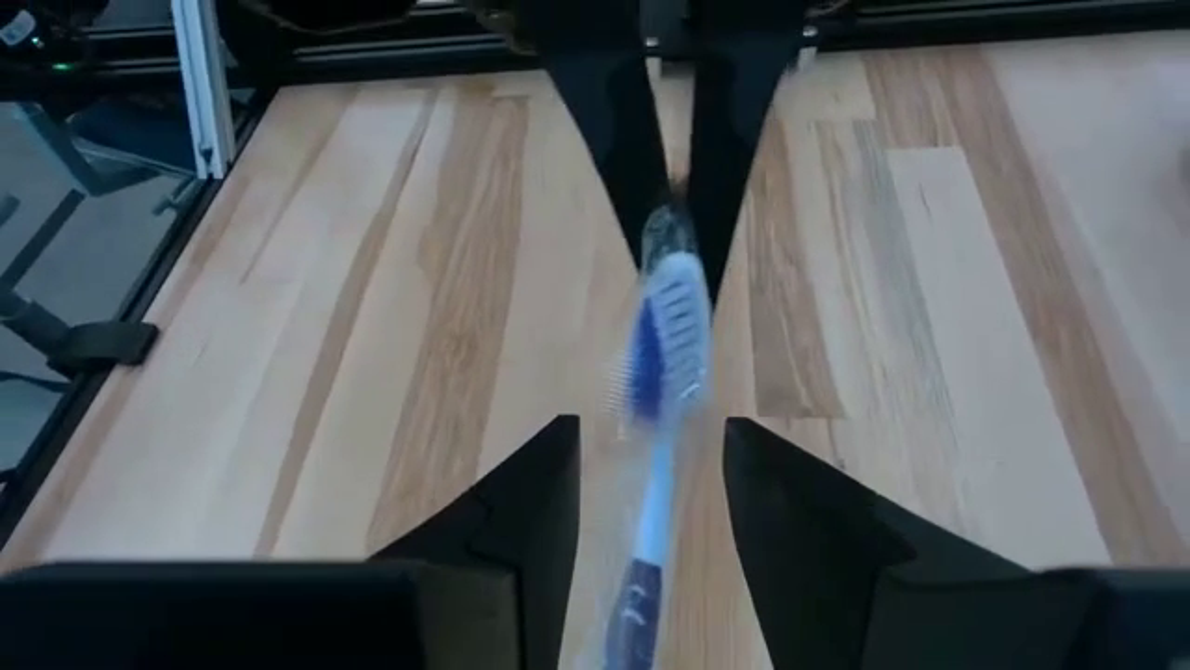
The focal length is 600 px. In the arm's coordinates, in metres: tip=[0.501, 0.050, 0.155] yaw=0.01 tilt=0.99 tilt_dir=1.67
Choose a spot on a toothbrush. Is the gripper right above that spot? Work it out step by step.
Toothbrush: at (666, 365)
Spot straight below the gripper: (654, 439)
Error right in the picture ≈ 0.003 m
Error up in the picture ≈ 0.009 m
Picture right, in the arm's axes = (cos(yaw), sin(yaw)) = (cos(0.01), sin(0.01)) = (1.000, 0.010)
Picture up, in the arm's axes = (-sin(yaw), cos(yaw)) = (-0.010, 1.000)
Move = error right × picture right + error up × picture up = 0.003 × (1.000, 0.010) + 0.009 × (-0.010, 1.000) = (0.003, 0.009) m
Goal = tip + move = (0.501, 0.050) + (0.003, 0.009) = (0.504, 0.059) m
Distance to move = √(0.003² + 0.009²) = 0.009 m
Lined up (within 0.02 m)? 0.009 < 0.02, so yes
